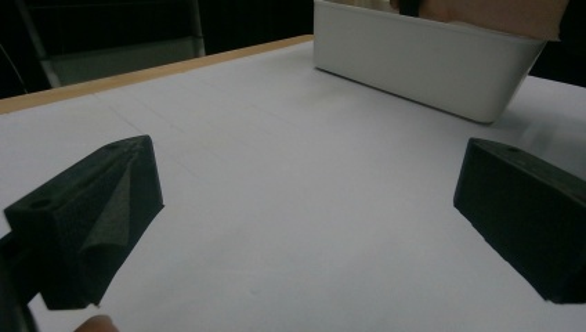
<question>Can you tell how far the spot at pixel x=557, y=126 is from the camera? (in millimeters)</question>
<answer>Estimated at 357 mm.</answer>
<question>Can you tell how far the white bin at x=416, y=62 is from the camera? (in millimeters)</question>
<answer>Estimated at 353 mm.</answer>
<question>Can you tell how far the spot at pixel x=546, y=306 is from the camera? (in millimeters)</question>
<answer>Estimated at 166 mm.</answer>
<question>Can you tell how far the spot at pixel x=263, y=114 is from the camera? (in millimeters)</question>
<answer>Estimated at 337 mm.</answer>
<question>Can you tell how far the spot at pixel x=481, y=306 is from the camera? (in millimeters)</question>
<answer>Estimated at 164 mm.</answer>
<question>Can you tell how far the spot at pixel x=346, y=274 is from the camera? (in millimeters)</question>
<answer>Estimated at 176 mm.</answer>
